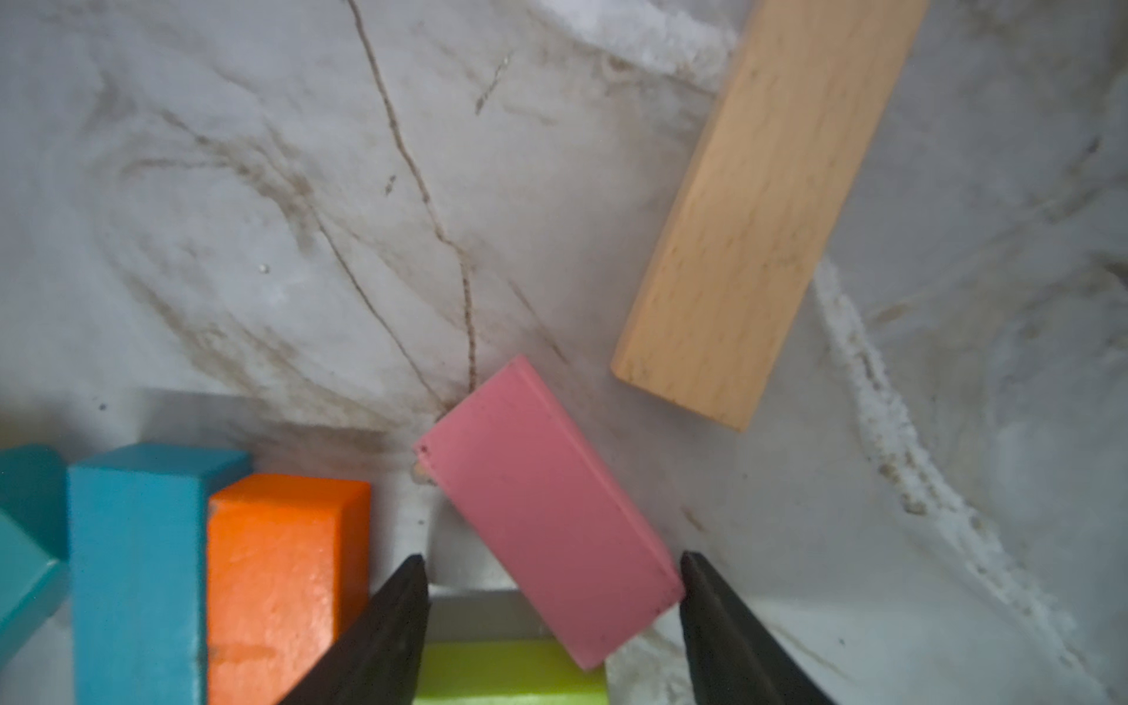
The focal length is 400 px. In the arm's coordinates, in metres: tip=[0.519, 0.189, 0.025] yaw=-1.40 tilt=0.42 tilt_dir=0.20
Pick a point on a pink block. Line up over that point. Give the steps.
Pink block: pixel (550, 524)
Going straight down, the gripper lands at: (558, 576)
Offset right in the picture ≈ -0.002 m
Offset up in the picture ≈ 0.018 m
Picture right, in the arm's axes = (cos(yaw), sin(yaw)) = (cos(-1.40), sin(-1.40)) = (0.170, -0.985)
Picture up, in the arm's axes = (-sin(yaw), cos(yaw)) = (0.985, 0.170)
Move = offset right × picture right + offset up × picture up = -0.002 × (0.170, -0.985) + 0.018 × (0.985, 0.170) = (0.017, 0.005) m
New position = tip + move = (0.519, 0.189) + (0.017, 0.005) = (0.536, 0.194) m
Distance to move = √(0.017² + 0.005²) = 0.018 m
Lined up before moving (within 0.02 m)? 0.018 < 0.02, so yes
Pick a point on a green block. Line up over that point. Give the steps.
Green block: pixel (506, 672)
Going straight down, the gripper lands at: (558, 576)
Offset right in the picture ≈ -0.012 m
Offset up in the picture ≈ -0.018 m
Picture right, in the arm's axes = (cos(yaw), sin(yaw)) = (cos(-1.40), sin(-1.40)) = (0.170, -0.985)
Picture up, in the arm's axes = (-sin(yaw), cos(yaw)) = (0.985, 0.170)
Move = offset right × picture right + offset up × picture up = -0.012 × (0.170, -0.985) + (-0.018) × (0.985, 0.170) = (-0.020, 0.009) m
New position = tip + move = (0.519, 0.189) + (-0.020, 0.009) = (0.499, 0.198) m
Distance to move = √((-0.020)² + 0.009²) = 0.022 m
Lined up before moving (within 0.02 m)? 0.022 ≥ 0.02, so no
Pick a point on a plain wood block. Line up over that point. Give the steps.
Plain wood block: pixel (762, 214)
Going straight down, the gripper lands at: (558, 576)
Offset right in the picture ≈ 0.040 m
Offset up in the picture ≈ 0.076 m
Picture right, in the arm's axes = (cos(yaw), sin(yaw)) = (cos(-1.40), sin(-1.40)) = (0.170, -0.985)
Picture up, in the arm's axes = (-sin(yaw), cos(yaw)) = (0.985, 0.170)
Move = offset right × picture right + offset up × picture up = 0.040 × (0.170, -0.985) + 0.076 × (0.985, 0.170) = (0.082, -0.026) m
New position = tip + move = (0.519, 0.189) + (0.082, -0.026) = (0.601, 0.163) m
Distance to move = √(0.082² + (-0.026)²) = 0.086 m
Lined up before moving (within 0.02 m)? 0.086 ≥ 0.02, so no
